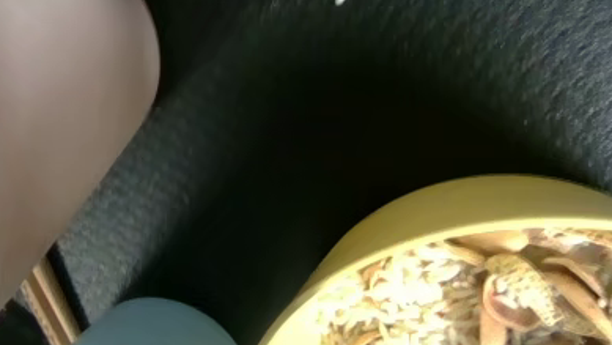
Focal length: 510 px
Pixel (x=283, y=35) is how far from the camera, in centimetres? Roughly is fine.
Around 13 cm.
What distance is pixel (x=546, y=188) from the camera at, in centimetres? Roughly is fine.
12 cm, roughly.
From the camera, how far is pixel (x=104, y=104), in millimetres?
I'd say 98 mm.
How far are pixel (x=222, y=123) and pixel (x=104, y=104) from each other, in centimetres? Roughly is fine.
Looks like 4 cm.
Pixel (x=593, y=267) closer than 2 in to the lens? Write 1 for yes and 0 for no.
0
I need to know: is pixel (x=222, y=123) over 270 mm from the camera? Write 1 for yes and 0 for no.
0
